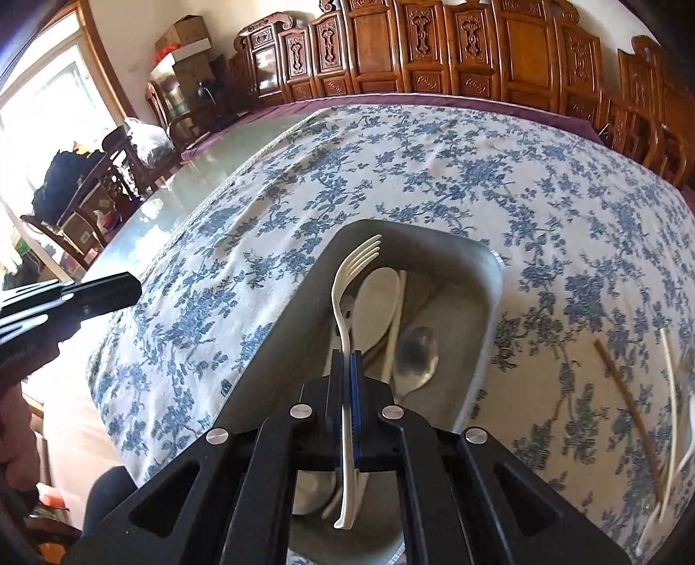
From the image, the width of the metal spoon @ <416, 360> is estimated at 0.03 meters.
